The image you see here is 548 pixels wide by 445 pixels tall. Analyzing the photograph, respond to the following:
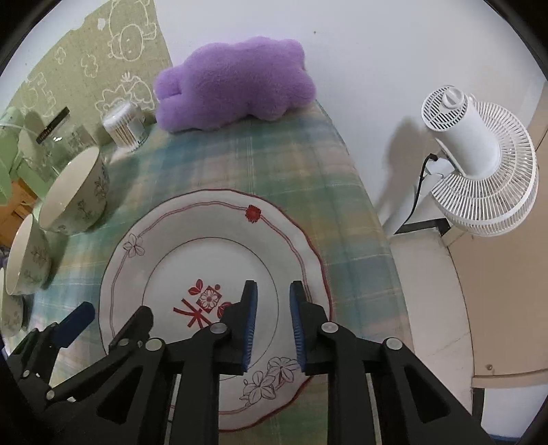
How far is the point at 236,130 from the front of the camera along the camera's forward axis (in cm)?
25.1

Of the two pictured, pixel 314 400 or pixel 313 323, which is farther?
pixel 314 400

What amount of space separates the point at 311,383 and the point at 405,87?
1.610 ft

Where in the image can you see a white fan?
(480, 160)

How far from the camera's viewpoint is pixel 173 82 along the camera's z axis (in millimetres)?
214

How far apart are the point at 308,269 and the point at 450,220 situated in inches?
14.77

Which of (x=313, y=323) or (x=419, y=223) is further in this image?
(x=419, y=223)

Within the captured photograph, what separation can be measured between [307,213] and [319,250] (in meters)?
0.04

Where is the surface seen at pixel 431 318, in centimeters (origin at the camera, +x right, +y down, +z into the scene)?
(73.9, 39.3, 71.8)

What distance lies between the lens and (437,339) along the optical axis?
666 mm

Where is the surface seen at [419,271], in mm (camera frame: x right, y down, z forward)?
(709, 177, 829)

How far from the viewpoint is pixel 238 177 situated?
209 mm

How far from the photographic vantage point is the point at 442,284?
2.551 feet

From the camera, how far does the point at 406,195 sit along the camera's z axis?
379 mm

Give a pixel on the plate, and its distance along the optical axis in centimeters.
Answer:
[212, 253], 15.1 centimeters

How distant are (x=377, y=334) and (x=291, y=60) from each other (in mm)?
313

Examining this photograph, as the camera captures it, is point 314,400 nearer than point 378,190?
Yes

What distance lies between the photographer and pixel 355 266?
0.15m

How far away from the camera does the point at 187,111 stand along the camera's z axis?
22.6 centimetres
